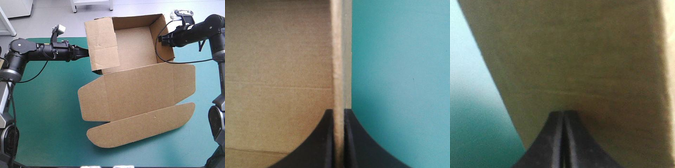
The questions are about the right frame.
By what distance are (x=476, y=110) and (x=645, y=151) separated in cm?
34.1

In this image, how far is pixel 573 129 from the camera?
9.7 centimetres

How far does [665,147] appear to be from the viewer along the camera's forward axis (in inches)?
4.30

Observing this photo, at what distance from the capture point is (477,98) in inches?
16.31

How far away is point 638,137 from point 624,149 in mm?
13

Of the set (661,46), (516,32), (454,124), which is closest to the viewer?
(661,46)

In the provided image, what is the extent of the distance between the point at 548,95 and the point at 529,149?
1.98 inches

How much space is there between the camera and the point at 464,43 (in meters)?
0.446

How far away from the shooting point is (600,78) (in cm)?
10.5

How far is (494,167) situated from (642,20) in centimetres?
36.0

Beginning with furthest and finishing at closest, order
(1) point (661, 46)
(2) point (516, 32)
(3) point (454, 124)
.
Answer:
(3) point (454, 124) > (2) point (516, 32) > (1) point (661, 46)

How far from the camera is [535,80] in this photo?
13.1cm

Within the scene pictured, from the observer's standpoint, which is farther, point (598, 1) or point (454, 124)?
point (454, 124)

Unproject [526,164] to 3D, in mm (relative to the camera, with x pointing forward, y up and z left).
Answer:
(75, -25, 11)

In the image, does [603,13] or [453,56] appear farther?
[453,56]

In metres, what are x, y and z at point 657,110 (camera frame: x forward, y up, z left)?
(0.100, -0.011, -0.039)

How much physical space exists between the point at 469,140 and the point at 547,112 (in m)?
0.278

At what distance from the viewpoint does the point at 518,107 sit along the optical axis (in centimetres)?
15.8

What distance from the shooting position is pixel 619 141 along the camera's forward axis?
12.2cm

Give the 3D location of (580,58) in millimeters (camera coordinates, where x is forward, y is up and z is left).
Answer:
(105, 11, -8)

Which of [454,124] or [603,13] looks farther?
[454,124]

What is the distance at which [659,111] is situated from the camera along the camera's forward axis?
99 mm

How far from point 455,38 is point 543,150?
42.0 centimetres
